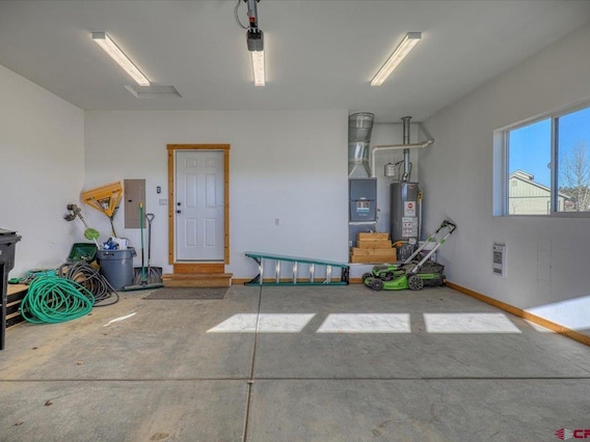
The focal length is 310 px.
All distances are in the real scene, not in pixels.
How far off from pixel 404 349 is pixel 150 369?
226 centimetres

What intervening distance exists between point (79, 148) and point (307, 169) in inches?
164

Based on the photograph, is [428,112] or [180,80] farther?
[428,112]

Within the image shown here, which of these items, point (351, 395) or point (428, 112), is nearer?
point (351, 395)

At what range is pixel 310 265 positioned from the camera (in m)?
5.63

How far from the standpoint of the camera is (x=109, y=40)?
10.9ft

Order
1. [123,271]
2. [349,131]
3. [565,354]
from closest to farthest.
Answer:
[565,354] → [123,271] → [349,131]

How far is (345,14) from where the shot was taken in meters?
2.96

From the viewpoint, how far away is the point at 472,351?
114 inches

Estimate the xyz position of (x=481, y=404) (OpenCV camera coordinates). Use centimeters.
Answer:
(126, 124, 211)

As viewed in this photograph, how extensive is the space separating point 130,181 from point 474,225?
594 centimetres

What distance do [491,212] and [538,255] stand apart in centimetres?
96

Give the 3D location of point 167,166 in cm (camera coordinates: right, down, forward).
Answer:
(-237, -101, 565)

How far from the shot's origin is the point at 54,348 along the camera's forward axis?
2874mm

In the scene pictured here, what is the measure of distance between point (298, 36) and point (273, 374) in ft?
10.9

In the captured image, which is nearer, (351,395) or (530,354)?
(351,395)

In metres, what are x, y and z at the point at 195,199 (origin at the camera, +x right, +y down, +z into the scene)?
(-1.89, -0.41, 5.80)

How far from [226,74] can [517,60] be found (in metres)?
3.68

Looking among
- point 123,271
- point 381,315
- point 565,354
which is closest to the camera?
point 565,354

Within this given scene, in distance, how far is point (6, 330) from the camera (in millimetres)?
3310

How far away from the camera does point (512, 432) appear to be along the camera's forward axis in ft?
6.06

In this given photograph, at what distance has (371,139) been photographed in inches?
256

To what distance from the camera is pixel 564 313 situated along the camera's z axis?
3.33 metres
